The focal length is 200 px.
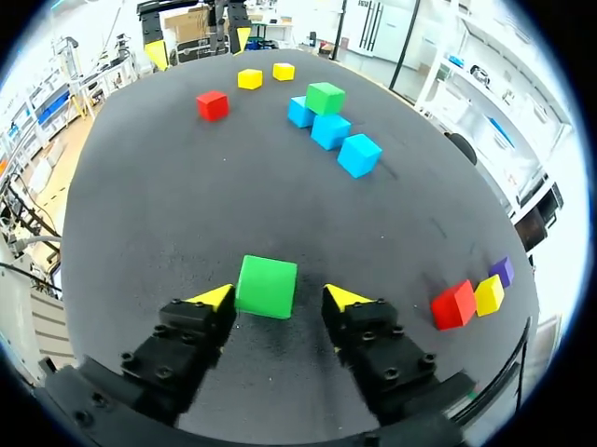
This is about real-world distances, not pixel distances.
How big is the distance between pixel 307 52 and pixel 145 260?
0.758m

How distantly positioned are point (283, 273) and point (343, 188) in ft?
0.355

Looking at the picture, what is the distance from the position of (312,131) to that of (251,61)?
372 millimetres

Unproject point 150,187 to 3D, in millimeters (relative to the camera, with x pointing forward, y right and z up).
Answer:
(154, -129, 29)

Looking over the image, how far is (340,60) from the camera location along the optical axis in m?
3.017

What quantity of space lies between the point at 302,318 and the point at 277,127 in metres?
0.201

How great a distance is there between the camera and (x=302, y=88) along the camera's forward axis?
0.293 meters

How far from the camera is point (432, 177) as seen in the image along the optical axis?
20.8 cm

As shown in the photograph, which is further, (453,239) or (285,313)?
(453,239)

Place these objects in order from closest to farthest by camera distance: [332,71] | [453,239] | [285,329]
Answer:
[285,329], [453,239], [332,71]

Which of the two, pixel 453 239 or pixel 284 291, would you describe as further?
pixel 453 239

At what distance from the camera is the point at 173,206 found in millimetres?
147

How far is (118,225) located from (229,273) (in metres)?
0.117

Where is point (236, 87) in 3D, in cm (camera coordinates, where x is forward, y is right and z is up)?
(28.0, -8.7, 22.7)

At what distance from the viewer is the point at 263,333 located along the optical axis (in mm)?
106

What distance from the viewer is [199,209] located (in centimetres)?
14.8

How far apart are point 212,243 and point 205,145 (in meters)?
0.115

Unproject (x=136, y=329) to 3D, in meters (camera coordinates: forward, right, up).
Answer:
(0.091, -0.105, -0.079)

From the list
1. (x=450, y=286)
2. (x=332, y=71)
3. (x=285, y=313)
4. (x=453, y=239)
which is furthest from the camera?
(x=332, y=71)

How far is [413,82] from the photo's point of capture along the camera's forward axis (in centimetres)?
217.5

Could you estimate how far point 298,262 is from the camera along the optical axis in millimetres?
134

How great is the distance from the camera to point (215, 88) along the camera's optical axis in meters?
0.274

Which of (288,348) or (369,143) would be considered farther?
(369,143)
